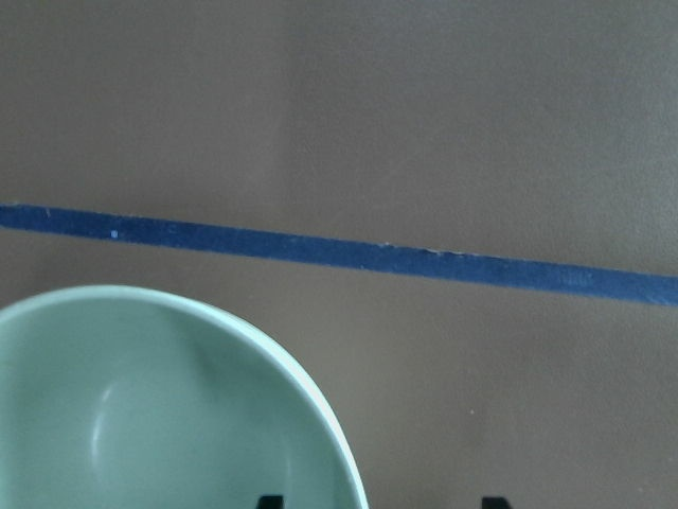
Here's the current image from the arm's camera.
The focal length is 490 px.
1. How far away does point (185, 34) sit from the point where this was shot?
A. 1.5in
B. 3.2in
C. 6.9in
C
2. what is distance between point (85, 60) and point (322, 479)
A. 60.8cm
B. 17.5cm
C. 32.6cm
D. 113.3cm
B
